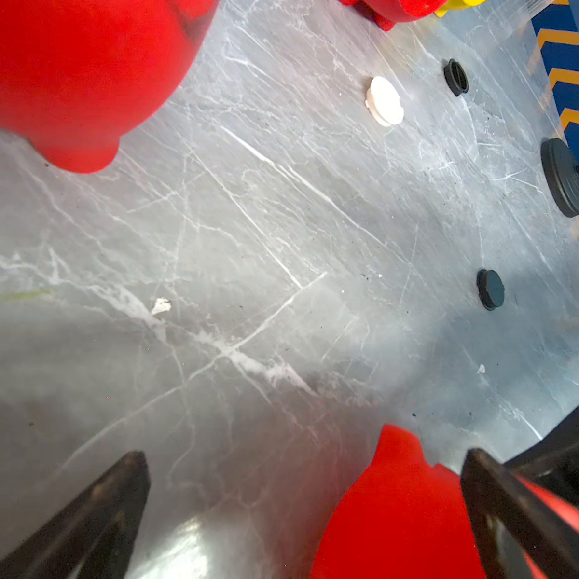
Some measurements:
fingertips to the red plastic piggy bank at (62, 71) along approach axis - 2.4 centimeters.
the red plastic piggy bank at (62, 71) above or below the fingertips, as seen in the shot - Above.
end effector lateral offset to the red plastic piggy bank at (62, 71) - 5.6 centimeters left.
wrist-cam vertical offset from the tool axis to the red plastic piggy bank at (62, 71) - 9.5 centimeters up.
